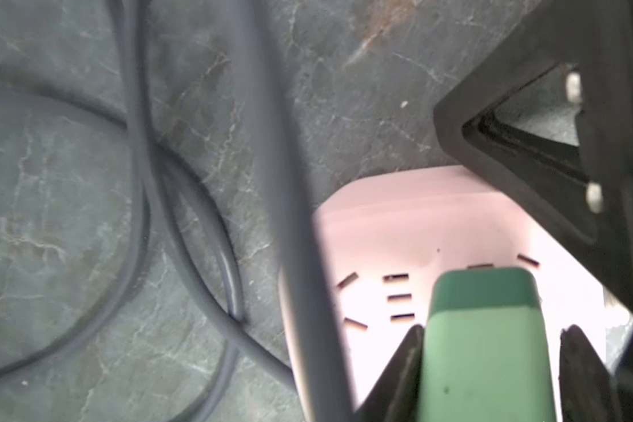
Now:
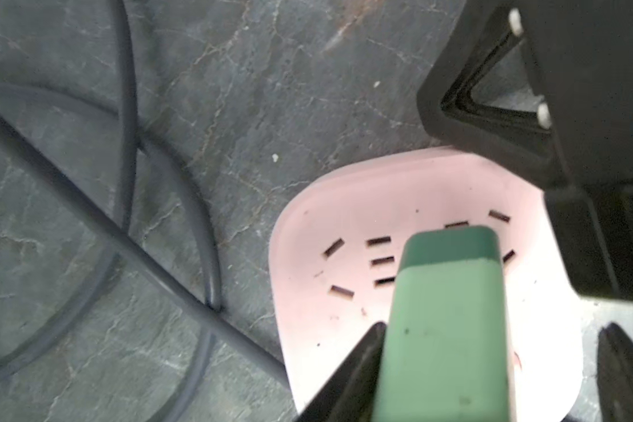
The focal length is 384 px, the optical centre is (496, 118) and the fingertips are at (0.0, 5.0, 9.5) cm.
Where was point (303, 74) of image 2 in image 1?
[323, 90]
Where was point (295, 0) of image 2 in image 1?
[314, 6]
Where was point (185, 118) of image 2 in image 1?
[199, 131]
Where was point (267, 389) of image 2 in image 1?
[292, 396]
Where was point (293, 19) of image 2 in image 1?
[311, 28]
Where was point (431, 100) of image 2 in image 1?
[455, 127]
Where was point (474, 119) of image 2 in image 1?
[500, 152]
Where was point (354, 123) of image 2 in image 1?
[379, 145]
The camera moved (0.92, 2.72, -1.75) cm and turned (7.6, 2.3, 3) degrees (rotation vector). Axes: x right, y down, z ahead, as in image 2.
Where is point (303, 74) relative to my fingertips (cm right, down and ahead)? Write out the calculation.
In image 1: (323, 90)
Lens distortion: small
Corrected for the turn = (323, 90) rotated by (-7.6, -2.3, -3) degrees = (304, 151)
Disparity in y = 151 - 74 = 77 px
Pixels from centre = 151 - 118 = 33 px
Depth = (focal length · move down - pixels from centre · move ahead) / disparity = (384 · 2.72 - 33 · (-1.75)) / 77 = (1044.48 - (-57.75)) / 77 = 1102.23 / 77 = 14.3 cm
Right of the camera = (x - centre x) · depth / focal length = (303 - 496) · 14.3 / 384 = -7.2 cm
Down from the camera = (y - centre y) · depth / focal length = (74 - 118) · 14.3 / 384 = -1.6 cm
From the fingertips = (right, down, depth) - fingertips = (-7.2, -1.6, 14.3) - (0.0, 5.0, 9.5) = (-7.2, -6.6, 4.8) cm
If I closed now, would that point be between the fingertips? no
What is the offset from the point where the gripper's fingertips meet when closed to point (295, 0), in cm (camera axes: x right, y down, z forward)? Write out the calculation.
In image 1: (314, 6)
Lens distortion: small
Corrected for the turn = (314, 6) rotated by (-7.6, -2.3, -3) degrees = (296, 68)
Disparity in y = 68 - 0 = 68 px
Pixels from centre = 68 - 118 = -50 px
Depth = (focal length · move down - pixels from centre · move ahead) / disparity = (384 · 2.72 - (-50) · (-1.75)) / 68 = (1044.48 - 87.5) / 68 = 956.98 / 68 = 14.1 cm
Right of the camera ≈ -7.4 cm
Down from the camera ≈ -4.0 cm
From the fingertips = (right, down, depth) - fingertips = (-7.4, -4.0, 14.1) - (0.0, 5.0, 9.5) = (-7.4, -9.0, 4.6) cm
If I closed now, would that point be between the fingertips? no
